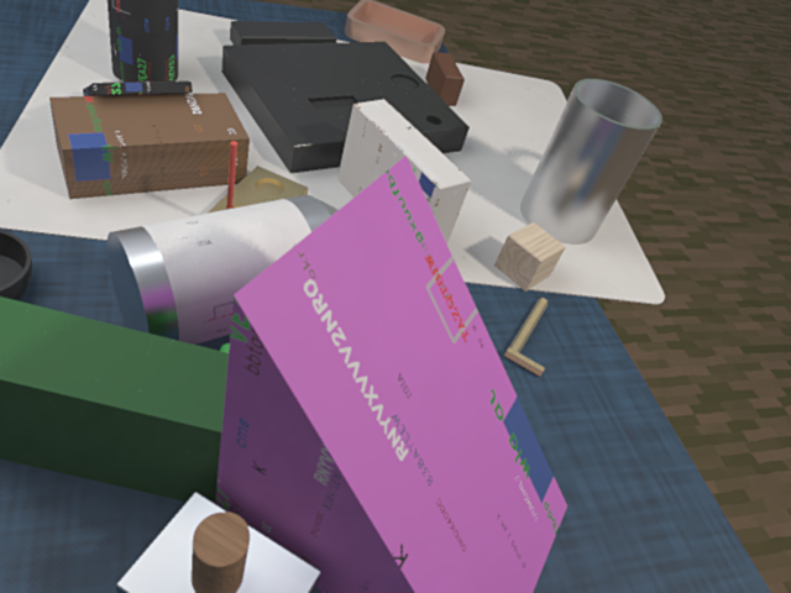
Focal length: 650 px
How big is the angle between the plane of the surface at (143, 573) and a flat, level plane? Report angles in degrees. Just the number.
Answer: 0
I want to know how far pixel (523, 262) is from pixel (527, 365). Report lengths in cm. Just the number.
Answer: 8.4
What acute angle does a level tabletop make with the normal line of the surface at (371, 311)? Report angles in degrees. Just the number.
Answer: 44
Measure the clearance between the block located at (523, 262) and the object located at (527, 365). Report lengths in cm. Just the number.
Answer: 1.1
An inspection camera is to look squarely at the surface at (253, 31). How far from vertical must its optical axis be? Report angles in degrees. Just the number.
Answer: 2
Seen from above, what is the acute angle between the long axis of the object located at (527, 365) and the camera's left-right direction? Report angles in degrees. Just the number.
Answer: 60
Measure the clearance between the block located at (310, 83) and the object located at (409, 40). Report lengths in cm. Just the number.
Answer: 3.5
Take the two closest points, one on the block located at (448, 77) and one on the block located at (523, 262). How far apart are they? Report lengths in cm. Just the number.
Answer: 21.3
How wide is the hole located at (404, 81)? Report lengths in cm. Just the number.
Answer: 2.8
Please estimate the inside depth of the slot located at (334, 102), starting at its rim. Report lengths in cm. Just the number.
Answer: 0.3
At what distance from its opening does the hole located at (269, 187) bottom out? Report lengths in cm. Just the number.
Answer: 0.4
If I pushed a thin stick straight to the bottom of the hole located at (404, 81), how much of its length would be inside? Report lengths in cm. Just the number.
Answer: 0.3
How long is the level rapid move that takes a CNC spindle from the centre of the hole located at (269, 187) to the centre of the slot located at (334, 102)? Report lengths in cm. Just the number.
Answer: 11.8
